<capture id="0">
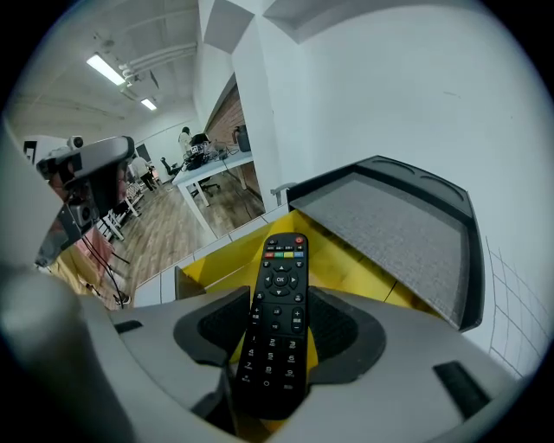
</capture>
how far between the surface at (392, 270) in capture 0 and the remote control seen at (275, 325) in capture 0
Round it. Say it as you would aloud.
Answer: Nine centimetres
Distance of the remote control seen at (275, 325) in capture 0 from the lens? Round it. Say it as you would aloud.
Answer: Eight centimetres
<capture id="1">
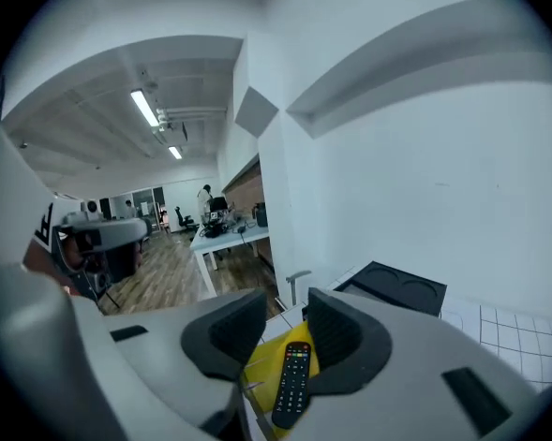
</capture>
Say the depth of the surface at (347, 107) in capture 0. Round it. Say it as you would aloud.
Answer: Thirty-seven centimetres
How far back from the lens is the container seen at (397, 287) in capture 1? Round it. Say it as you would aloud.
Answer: Twenty-two centimetres
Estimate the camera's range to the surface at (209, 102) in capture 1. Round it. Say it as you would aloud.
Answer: Two hundred twenty-four centimetres
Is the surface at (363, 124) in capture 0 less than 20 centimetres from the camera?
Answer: No
